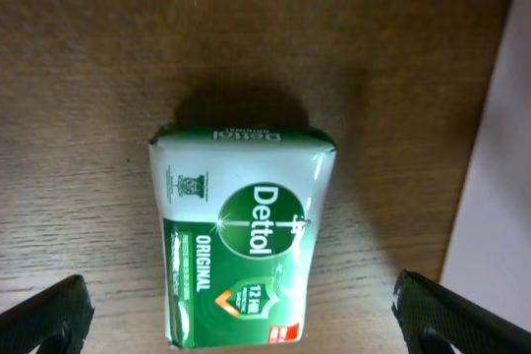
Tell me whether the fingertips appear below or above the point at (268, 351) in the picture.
Above.
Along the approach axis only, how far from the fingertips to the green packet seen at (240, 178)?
1.5 centimetres.
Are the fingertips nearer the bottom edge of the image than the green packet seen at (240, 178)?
Yes.
